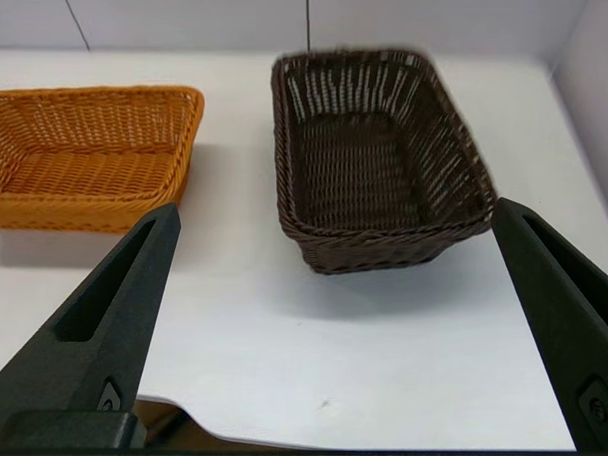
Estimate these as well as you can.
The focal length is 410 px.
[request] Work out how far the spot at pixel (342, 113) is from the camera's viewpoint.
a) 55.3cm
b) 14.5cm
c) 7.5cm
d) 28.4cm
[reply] a) 55.3cm
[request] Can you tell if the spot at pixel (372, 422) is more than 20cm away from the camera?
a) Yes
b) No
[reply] a) Yes
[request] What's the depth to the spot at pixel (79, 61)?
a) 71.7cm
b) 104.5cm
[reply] a) 71.7cm
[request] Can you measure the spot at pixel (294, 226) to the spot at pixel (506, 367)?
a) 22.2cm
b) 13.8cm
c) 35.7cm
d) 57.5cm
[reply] a) 22.2cm
